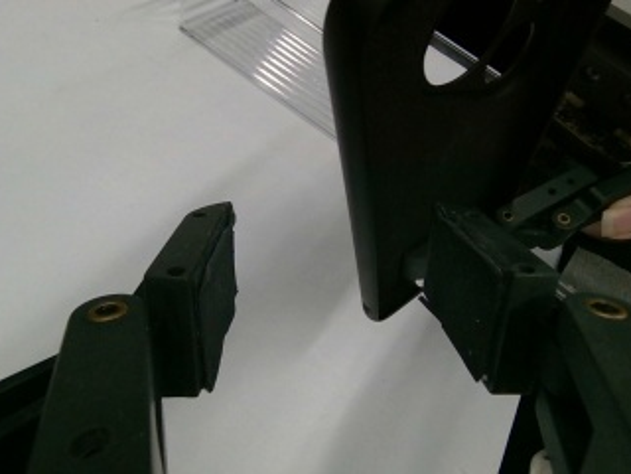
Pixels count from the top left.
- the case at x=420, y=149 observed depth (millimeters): 130
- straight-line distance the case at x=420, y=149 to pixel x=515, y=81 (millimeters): 39
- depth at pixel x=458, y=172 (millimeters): 150
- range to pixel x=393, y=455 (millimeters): 223
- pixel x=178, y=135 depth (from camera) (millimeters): 296
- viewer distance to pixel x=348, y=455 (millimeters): 216
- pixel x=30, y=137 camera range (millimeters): 256
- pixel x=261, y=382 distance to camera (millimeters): 221
